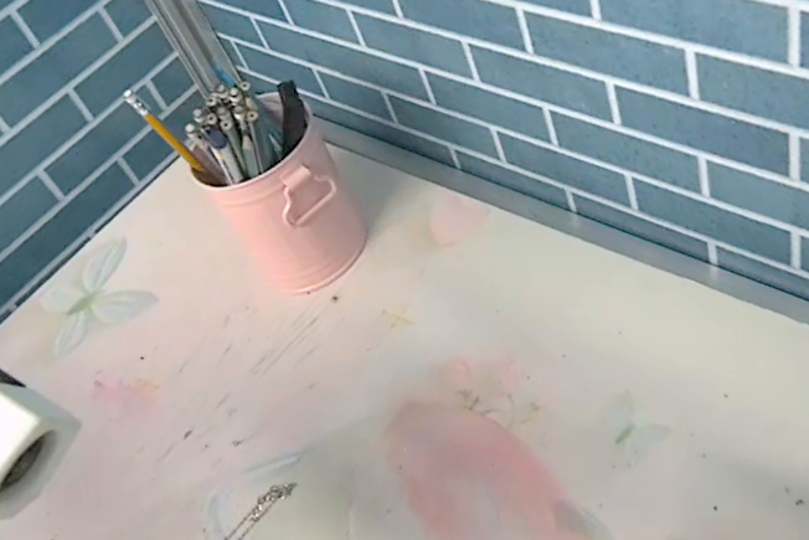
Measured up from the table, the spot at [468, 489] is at 0.0 centimeters.
